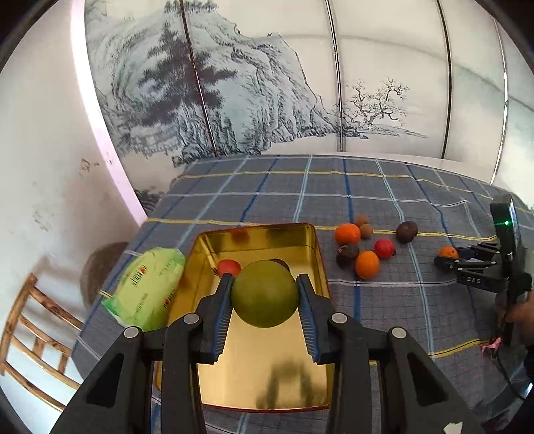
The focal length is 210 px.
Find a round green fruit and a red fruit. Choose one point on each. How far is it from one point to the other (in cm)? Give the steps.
Round green fruit: at (264, 289), depth ~ 9.4 cm
Red fruit: at (384, 247), depth ~ 26.5 cm
Difference across the image ~ 17.5 cm
Depth difference = 26.5 - 9.4 = 17.1 cm
Distance = sqrt(difference across the image**2 + depth difference**2) = sqrt(17.5**2 + 17.1**2) = 24.5 cm
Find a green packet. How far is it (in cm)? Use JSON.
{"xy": [145, 291], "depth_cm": 22.1}
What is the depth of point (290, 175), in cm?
51.7
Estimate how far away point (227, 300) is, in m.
0.095
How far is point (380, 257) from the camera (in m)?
0.272
